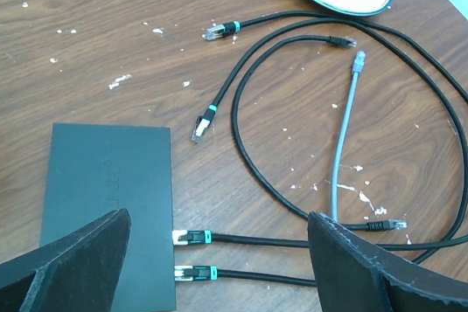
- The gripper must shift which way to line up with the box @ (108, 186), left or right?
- Left, I think.
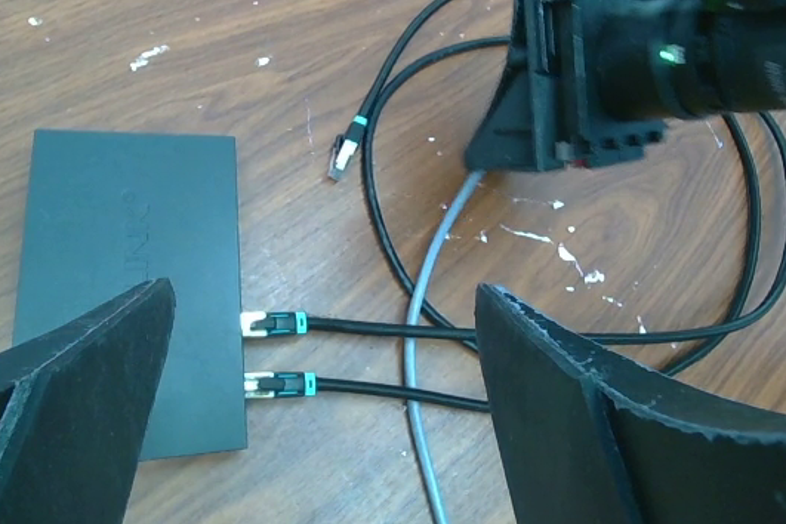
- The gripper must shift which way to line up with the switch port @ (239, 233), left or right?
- Left, I think.
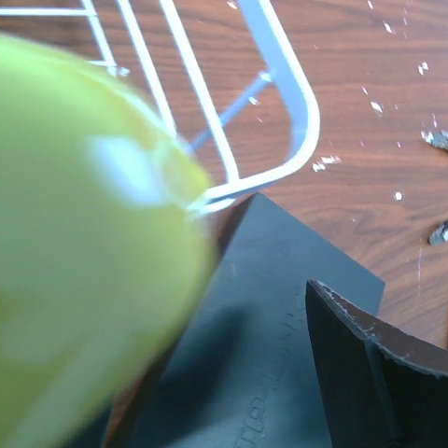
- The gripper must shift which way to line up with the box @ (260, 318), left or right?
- Right, I think.
